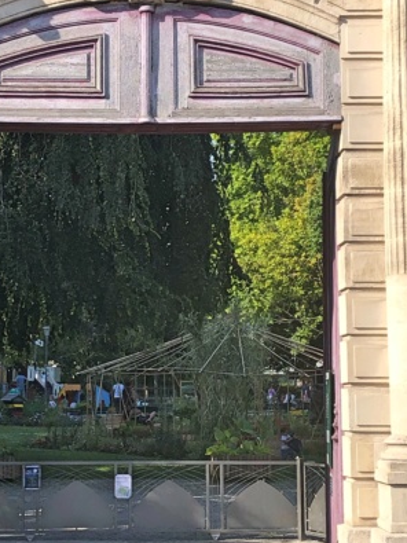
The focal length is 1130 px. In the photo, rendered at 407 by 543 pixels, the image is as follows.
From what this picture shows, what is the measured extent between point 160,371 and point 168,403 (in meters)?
1.95

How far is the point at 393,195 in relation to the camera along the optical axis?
9.17 metres

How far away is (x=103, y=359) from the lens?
29443 millimetres

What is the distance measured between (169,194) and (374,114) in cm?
874

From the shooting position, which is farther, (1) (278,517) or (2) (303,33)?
(1) (278,517)

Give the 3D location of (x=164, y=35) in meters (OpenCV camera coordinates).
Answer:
(-0.33, -1.99, 9.43)

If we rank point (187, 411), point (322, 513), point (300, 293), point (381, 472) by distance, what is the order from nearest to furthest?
1. point (381, 472)
2. point (322, 513)
3. point (187, 411)
4. point (300, 293)

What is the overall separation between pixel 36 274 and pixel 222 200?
3.70 meters

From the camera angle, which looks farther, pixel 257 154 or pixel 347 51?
pixel 257 154

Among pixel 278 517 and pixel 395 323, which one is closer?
pixel 395 323

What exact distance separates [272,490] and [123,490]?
209cm

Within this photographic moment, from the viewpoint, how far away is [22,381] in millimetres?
52916

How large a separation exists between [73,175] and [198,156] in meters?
2.26

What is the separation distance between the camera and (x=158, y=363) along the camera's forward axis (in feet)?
85.8

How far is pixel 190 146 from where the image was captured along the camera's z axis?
17.6m

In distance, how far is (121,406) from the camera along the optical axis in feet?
105

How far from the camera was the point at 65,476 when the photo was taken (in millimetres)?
19083

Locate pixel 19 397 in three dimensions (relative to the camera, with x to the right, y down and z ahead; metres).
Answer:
(-7.34, 5.06, 44.87)

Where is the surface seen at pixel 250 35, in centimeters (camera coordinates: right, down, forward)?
(40, -200, 952)

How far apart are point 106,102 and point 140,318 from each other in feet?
31.0

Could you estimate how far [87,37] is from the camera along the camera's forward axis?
9376 millimetres

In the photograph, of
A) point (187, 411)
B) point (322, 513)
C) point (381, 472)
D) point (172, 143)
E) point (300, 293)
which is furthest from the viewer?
point (300, 293)

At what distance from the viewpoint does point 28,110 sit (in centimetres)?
928
